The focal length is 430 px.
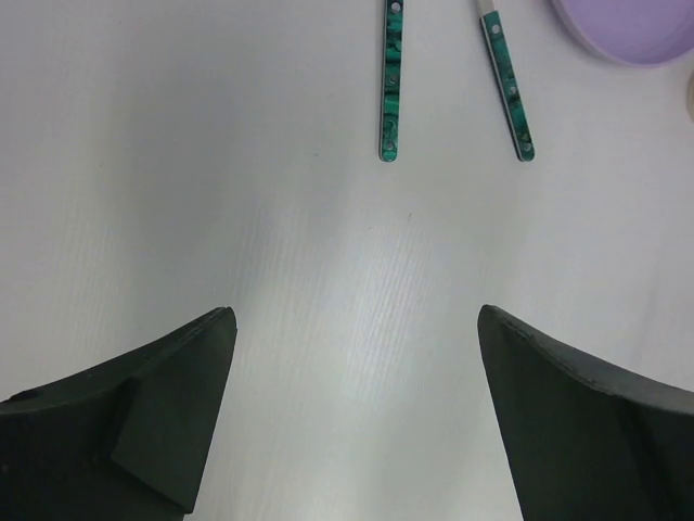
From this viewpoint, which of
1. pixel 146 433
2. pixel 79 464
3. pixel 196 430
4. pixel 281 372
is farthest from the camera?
pixel 281 372

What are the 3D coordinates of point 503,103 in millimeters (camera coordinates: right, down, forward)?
(121, -126, 336)

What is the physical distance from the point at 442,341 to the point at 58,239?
28.8cm

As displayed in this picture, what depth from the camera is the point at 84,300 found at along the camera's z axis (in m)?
0.274

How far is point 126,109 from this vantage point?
26.3 cm

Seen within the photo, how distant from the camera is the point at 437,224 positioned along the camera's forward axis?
336mm

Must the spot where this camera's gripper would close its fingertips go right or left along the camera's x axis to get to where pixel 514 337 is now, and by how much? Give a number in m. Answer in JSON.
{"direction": "right", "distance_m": 0.043}

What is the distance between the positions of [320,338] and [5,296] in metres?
0.205

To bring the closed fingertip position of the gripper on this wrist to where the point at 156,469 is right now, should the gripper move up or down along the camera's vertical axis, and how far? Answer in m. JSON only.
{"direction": "down", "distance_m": 0.027}

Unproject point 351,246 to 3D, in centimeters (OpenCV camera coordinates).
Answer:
(-0.1, -1.1, 31.9)

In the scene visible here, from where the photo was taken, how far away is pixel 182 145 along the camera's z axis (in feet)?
0.905

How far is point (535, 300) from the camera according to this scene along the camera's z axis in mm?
375

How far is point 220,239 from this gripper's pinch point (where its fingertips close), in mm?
173

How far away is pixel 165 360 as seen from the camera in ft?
0.314

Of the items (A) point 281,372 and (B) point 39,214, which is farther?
(A) point 281,372

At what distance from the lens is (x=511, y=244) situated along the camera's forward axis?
35.8 cm

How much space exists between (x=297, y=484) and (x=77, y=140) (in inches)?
11.63

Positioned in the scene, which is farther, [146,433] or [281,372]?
[281,372]

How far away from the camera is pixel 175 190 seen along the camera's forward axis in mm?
279

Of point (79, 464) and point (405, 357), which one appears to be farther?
point (405, 357)

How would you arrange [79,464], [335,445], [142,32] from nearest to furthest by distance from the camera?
[79,464] < [142,32] < [335,445]

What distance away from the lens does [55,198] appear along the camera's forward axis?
0.855 feet

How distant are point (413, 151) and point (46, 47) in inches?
9.55

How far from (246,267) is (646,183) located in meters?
0.367

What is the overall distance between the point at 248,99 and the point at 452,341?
0.246 m

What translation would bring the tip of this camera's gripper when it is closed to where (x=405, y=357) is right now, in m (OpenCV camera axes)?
(0.042, 0.060, 0.198)

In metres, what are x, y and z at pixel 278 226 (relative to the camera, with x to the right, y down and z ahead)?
(-0.053, -0.025, 0.302)
